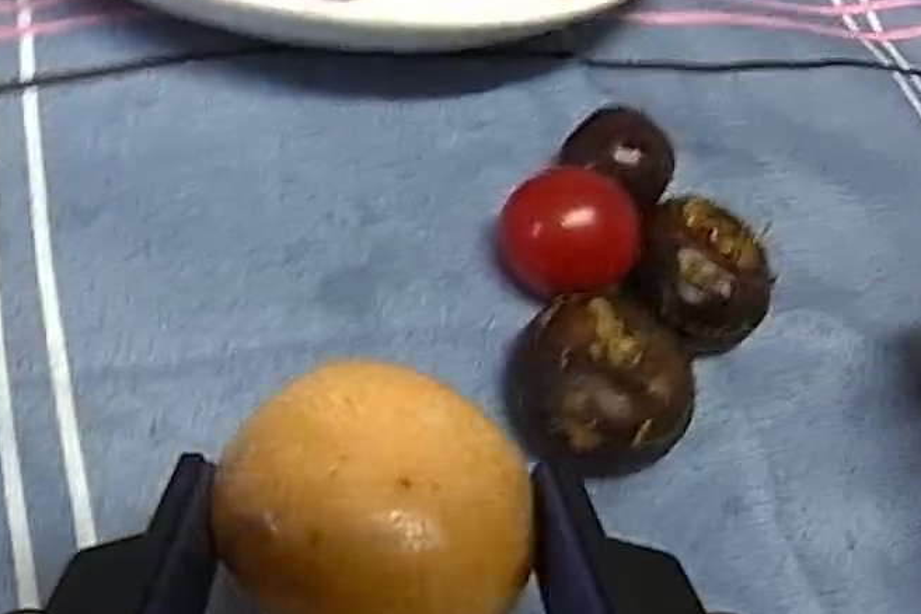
(1) If I drag the dark red round fruit at pixel (569, 233) straight toward the pale fruit at pixel (374, 517), which way does it move in the image, left or right? Answer in JSON.
Solution: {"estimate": "left"}
(2) Would pulling the dark red round fruit at pixel (569, 233) toward the pale fruit at pixel (374, 517) mean dragging it to the right in the image? Answer in JSON.
Solution: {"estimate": "no"}
